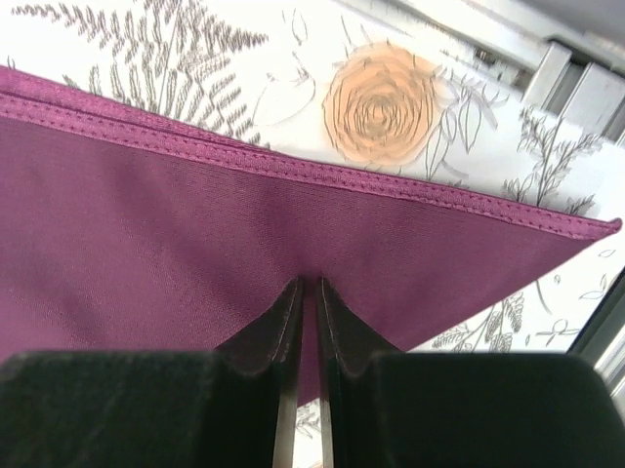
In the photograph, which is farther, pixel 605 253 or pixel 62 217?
pixel 605 253

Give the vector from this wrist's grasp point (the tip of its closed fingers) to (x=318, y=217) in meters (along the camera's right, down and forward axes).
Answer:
(0.004, -0.027, -0.009)

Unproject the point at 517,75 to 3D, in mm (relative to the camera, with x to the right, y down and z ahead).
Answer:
(82, -66, 153)

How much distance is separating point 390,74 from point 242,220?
0.238 feet

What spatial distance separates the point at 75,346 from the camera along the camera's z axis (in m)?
0.157

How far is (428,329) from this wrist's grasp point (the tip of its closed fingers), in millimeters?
53

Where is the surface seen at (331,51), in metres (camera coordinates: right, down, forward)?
(0.006, -0.062, 0.127)

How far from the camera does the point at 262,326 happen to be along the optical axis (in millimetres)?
96

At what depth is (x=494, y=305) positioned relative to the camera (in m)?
0.162

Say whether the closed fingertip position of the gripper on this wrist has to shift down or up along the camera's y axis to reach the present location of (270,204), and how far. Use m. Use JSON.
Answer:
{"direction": "up", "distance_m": 0.031}

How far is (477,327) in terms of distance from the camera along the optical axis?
164 millimetres

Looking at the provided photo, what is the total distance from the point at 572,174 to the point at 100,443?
0.169 m

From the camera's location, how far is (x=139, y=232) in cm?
14.0

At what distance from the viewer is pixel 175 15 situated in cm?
12.1

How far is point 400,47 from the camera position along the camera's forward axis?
0.128 meters

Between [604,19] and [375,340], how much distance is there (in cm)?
15.0

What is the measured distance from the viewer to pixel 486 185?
145 mm

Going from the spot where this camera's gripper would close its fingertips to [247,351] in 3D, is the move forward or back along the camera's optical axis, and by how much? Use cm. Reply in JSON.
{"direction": "back", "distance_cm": 7.0}

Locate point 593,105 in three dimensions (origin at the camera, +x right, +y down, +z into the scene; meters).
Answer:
(0.114, -0.054, 0.154)

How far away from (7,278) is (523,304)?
207 mm

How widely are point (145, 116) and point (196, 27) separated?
0.034 m

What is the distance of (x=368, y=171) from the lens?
14.0cm

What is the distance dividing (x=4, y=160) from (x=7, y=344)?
77mm
